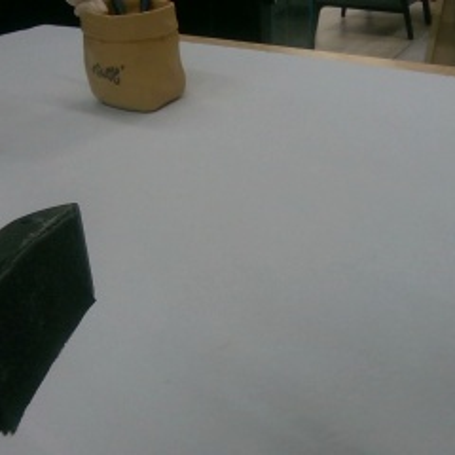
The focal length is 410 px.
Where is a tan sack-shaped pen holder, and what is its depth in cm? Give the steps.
Pixel: (131, 57)
Endpoints: (84, 61), (179, 47)
Span in pixels = √((179 − 84)² + (61 − 47)²) = 96 px
True span ≈ 8.1 cm
Distance from the camera = focal length × true span / span in pixels = 410 × 8.1 / 96 = 34.6 cm
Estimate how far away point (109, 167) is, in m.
0.281
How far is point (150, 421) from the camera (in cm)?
14.1
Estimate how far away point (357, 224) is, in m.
0.222
